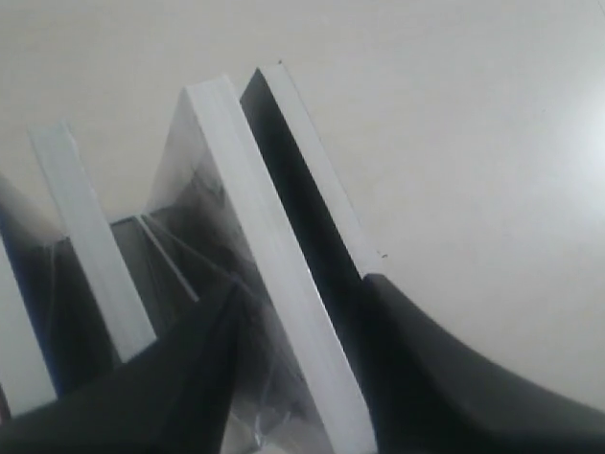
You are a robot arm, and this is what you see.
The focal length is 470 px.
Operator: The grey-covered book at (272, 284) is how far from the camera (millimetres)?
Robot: 162 millimetres.
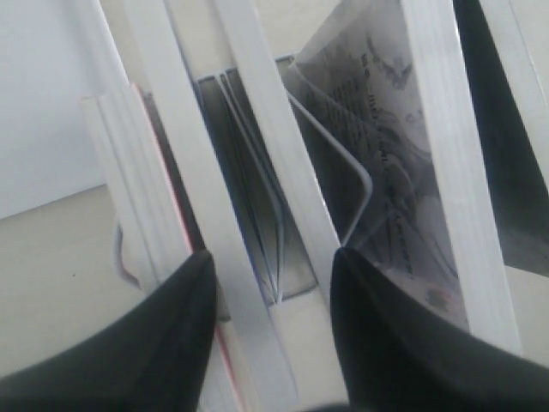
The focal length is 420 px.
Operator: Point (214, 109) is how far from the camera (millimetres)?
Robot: 333 millimetres.
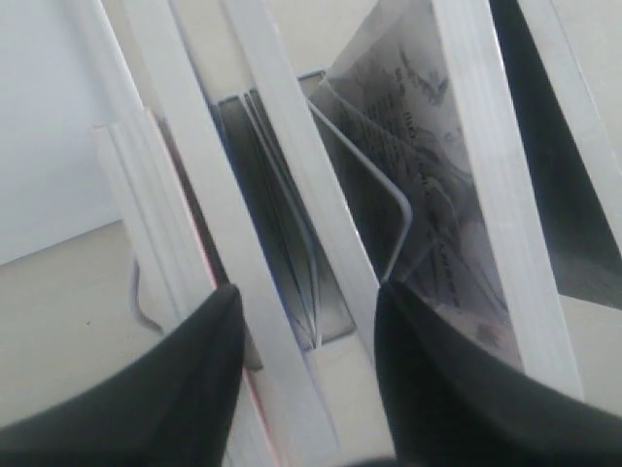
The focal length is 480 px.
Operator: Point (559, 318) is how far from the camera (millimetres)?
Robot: 147 millimetres.
